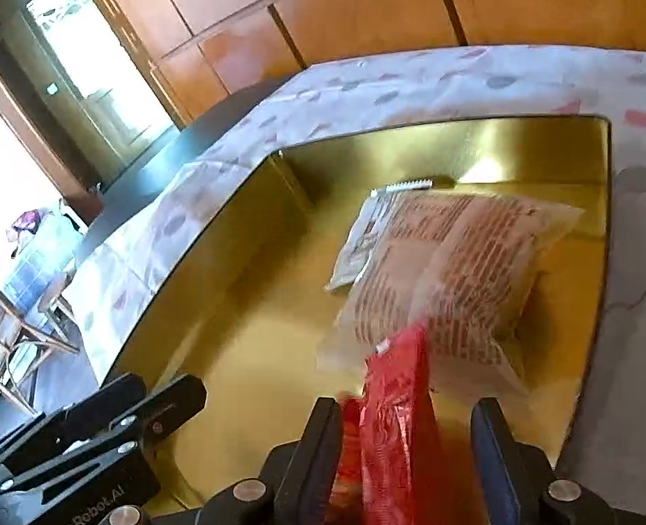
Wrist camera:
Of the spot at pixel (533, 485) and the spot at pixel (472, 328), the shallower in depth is the spot at pixel (533, 485).
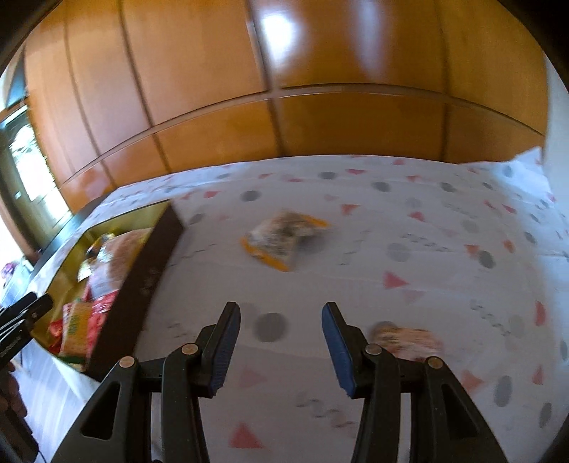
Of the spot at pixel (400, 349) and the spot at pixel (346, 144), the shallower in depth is the spot at pixel (400, 349).
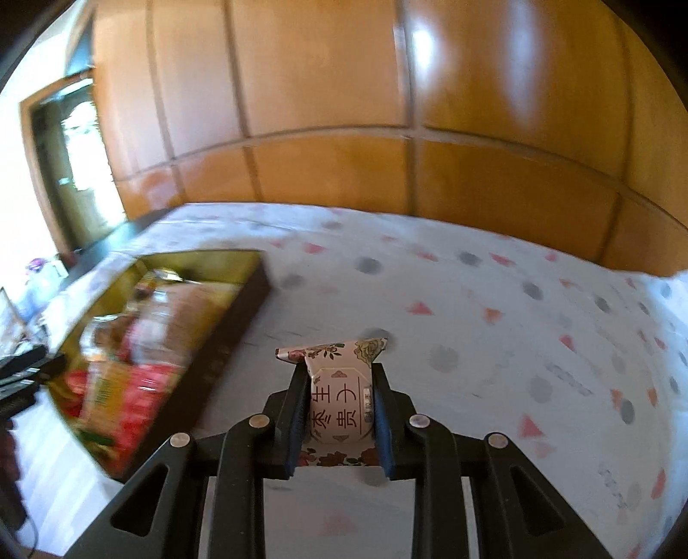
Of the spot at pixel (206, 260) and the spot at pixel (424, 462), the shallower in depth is the spot at pixel (424, 462).
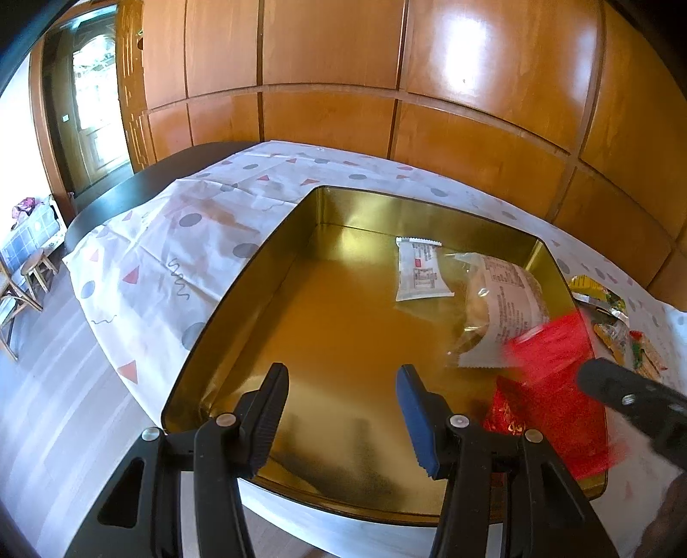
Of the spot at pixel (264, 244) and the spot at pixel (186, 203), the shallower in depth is the spot at pixel (264, 244).
